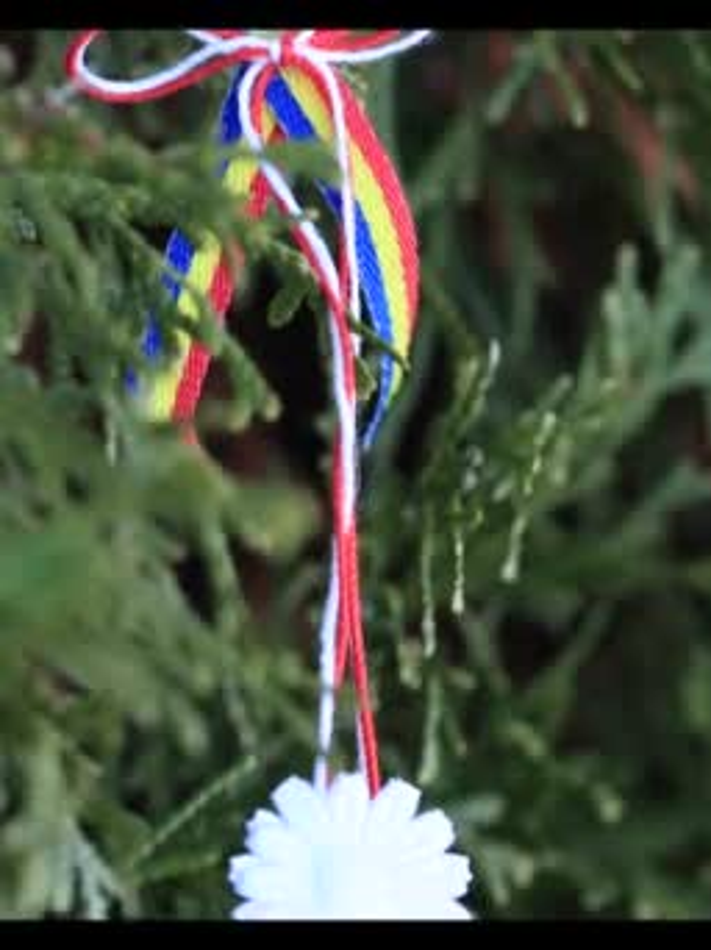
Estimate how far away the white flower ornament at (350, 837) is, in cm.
46.8
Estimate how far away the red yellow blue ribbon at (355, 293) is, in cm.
49.4
